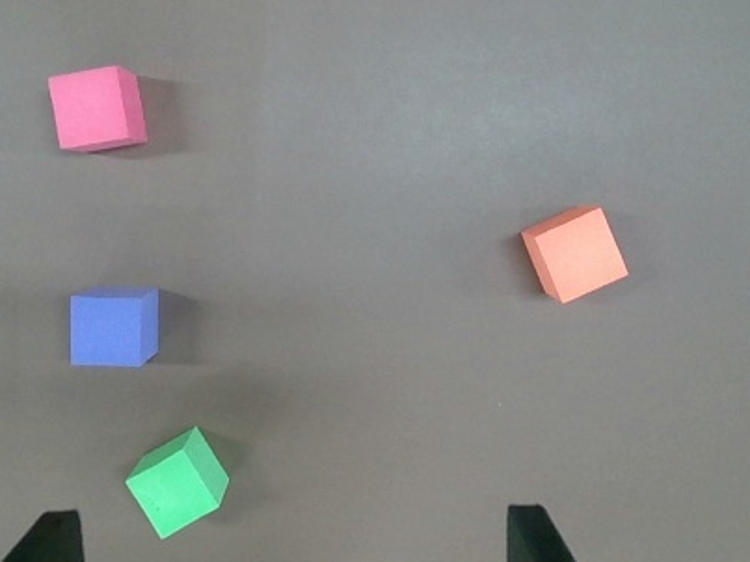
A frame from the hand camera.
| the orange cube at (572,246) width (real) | 6.6 cm |
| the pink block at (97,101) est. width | 7.1 cm |
